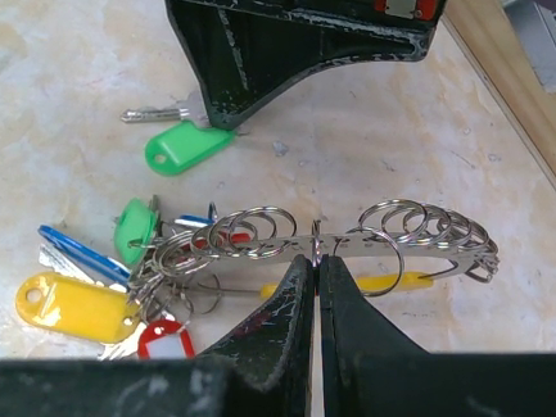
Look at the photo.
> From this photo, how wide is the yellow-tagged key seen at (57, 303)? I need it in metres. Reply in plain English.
Measured across, the yellow-tagged key seen at (57, 303) comes to 0.021 m.
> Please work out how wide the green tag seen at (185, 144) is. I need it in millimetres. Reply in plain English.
For the green tag seen at (185, 144), the width is 21 mm.
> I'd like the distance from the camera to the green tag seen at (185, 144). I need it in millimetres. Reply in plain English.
Seen from the camera, the green tag seen at (185, 144) lies at a depth of 244 mm.
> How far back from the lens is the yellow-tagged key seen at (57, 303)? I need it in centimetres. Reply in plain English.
The yellow-tagged key seen at (57, 303) has a depth from the camera of 20.5 cm.
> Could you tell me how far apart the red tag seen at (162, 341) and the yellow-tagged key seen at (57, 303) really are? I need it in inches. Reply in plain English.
Taking depth into account, the red tag seen at (162, 341) and the yellow-tagged key seen at (57, 303) are 1.8 in apart.
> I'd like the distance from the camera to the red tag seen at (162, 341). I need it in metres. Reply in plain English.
The estimated depth of the red tag seen at (162, 341) from the camera is 0.217 m.
